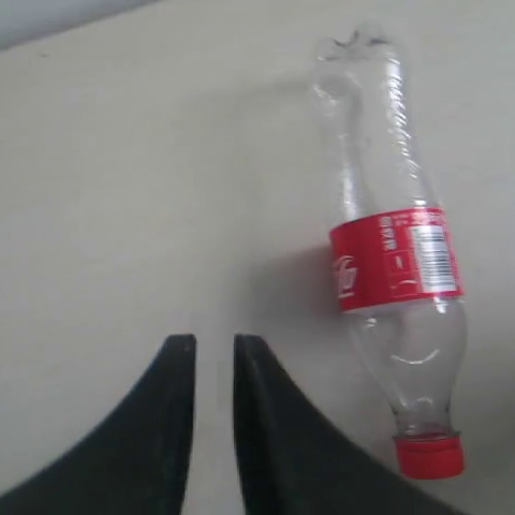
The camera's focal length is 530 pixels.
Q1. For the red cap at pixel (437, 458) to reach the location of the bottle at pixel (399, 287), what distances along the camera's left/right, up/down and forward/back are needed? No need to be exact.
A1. left 2 cm, up 8 cm and forward 1 cm

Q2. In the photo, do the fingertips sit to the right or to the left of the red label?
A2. left

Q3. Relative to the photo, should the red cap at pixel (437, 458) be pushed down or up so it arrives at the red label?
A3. up

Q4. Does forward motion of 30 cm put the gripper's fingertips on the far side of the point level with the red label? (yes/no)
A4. yes

